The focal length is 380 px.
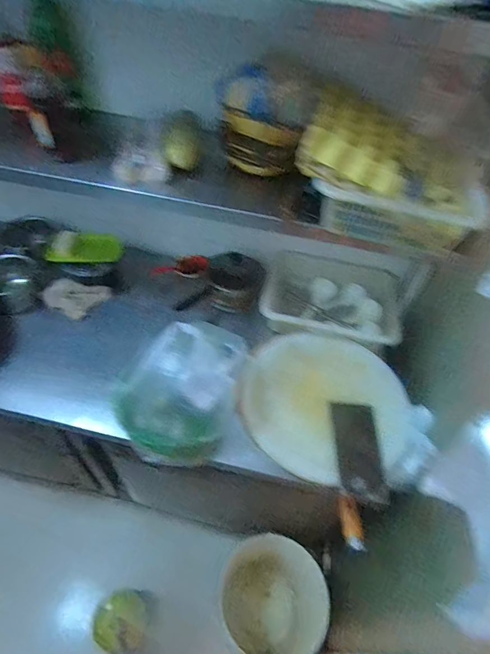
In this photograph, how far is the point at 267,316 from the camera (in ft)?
3.293

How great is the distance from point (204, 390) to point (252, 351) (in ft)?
0.679

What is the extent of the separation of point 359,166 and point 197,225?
0.624 meters

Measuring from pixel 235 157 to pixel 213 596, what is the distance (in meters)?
1.379

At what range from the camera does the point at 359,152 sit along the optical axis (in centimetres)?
60.8

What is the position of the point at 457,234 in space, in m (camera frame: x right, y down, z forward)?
(0.346, -0.150, 0.618)

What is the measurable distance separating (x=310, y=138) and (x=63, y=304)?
768mm

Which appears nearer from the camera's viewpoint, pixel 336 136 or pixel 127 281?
pixel 336 136

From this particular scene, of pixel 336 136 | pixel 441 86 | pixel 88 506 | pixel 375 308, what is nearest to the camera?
pixel 336 136

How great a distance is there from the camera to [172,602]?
1.306m

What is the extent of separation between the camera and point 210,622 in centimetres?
127.7

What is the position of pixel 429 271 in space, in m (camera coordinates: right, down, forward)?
(0.470, -0.140, 0.967)

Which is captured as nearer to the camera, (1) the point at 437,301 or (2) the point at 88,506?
(1) the point at 437,301

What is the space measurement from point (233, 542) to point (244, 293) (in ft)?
3.060

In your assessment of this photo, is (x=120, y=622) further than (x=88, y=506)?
No

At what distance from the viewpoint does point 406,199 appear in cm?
60.4

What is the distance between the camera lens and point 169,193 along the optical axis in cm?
76.5

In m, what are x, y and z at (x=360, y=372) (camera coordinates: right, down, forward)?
(0.281, 0.111, 0.923)

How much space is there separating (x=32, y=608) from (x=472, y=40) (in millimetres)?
2142

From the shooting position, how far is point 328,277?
115.2cm

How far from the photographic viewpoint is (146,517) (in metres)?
1.375

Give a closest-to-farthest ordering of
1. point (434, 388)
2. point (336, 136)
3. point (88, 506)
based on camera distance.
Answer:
point (336, 136) < point (434, 388) < point (88, 506)

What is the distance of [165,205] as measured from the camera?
1.125 m
